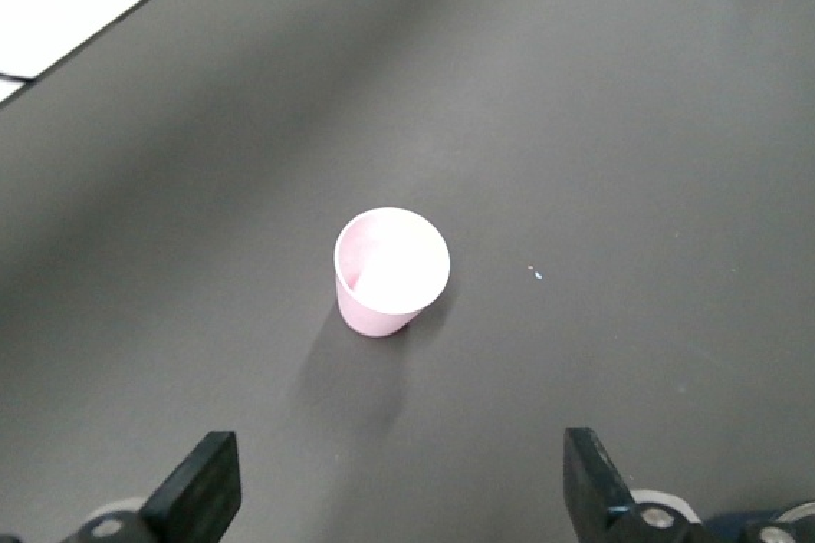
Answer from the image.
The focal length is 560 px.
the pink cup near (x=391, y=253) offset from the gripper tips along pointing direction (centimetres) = 25.2
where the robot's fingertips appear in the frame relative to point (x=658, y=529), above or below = above
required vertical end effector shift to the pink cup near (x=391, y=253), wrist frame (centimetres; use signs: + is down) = -4.2
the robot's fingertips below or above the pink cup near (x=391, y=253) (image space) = below
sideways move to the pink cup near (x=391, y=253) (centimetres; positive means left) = +2.5
